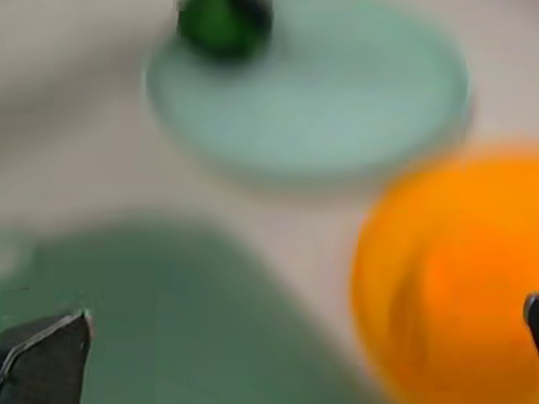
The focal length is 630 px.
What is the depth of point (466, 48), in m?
0.434
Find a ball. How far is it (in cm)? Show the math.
Location: (224, 15)
Opposite edges: (178, 15), (271, 15)
Size in pixels = 271 − 178 = 93 px
Physical size ≈ 6.2 cm
Depth = focal length × physical size ÷ size in pixels = 630 × 6.2 ÷ 93 = 42.0 cm
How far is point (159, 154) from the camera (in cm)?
36.3
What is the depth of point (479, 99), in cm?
39.4
